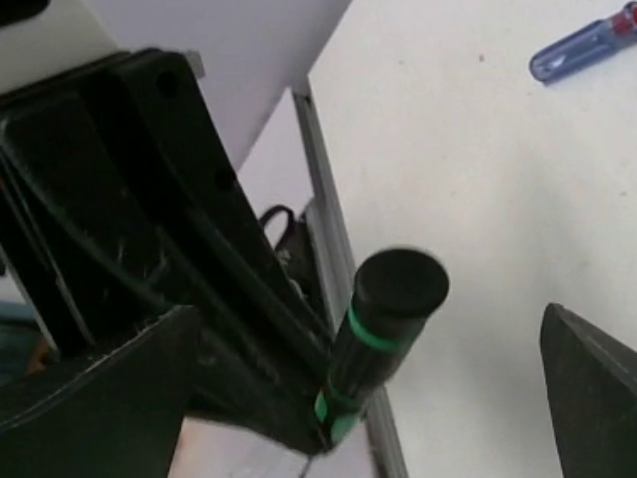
1. Tell me how far into the scene pixel column 426, row 248 sits, measured from the camera. [cm] A rough figure will do. Answer in JSON.
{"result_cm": 51}
2. Is pixel column 592, row 129 in excess of 50 cm from the lens? Answer in JSON.
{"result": false}
3. How far off is pixel column 598, row 244 from pixel column 448, row 238? [cm] A rough figure will do. Answer in JSON.
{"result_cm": 14}
4. I want to know how far pixel column 356, row 88 is from the camera. [cm] A rough figure will do. Answer in JSON.
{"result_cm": 67}
5. Can you tell how far pixel column 448, row 238 is from the camera? [cm] A rough figure will do. Answer in JSON.
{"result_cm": 48}
6. How much is the distance from pixel column 426, row 248 to pixel column 592, row 129? [cm] A rough figure will do. Answer in JSON.
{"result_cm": 17}
